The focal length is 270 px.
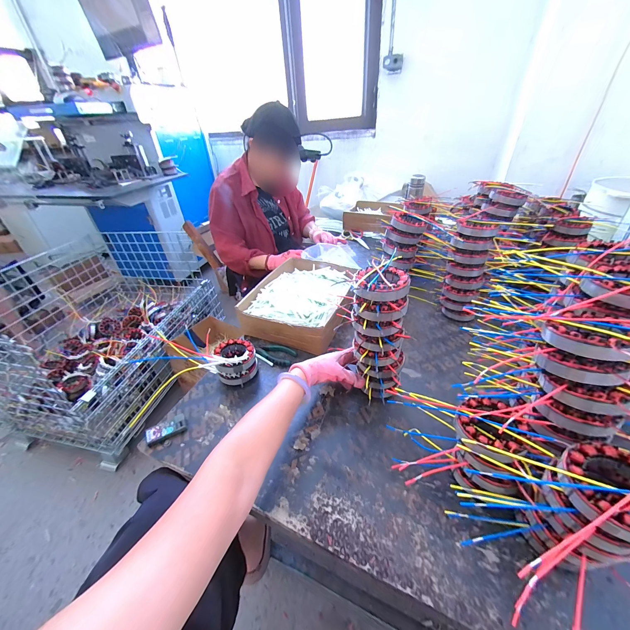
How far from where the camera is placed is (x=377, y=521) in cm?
38.4

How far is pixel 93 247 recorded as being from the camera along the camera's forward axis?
1.38 metres

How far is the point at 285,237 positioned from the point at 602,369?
1.06 meters

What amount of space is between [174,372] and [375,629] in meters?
1.04

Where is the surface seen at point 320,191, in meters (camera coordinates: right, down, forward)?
(0.034, -0.759, 1.655)

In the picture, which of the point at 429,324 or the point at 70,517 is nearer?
the point at 429,324

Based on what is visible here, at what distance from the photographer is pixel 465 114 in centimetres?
153.9

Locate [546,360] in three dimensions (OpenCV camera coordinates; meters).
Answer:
(0.290, 0.057, 0.337)

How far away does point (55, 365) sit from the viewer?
1183mm

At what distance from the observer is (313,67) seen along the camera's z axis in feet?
4.37

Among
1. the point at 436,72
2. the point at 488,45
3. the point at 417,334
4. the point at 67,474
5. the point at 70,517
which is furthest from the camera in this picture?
the point at 436,72

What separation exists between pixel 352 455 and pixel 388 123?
1918mm

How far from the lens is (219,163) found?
2.12 m

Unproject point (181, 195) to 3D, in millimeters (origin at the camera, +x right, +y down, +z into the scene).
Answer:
(-880, -787, 1776)

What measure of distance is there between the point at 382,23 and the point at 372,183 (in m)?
0.75

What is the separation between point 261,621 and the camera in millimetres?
692

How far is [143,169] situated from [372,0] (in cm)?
146.3

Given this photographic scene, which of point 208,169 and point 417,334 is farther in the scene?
point 208,169

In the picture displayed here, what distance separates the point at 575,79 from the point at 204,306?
5.930 ft

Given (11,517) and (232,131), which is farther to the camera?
(232,131)

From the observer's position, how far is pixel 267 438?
14.21 inches

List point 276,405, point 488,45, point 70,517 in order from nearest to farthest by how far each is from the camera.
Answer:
point 276,405, point 70,517, point 488,45

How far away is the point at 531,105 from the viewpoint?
1.11 metres
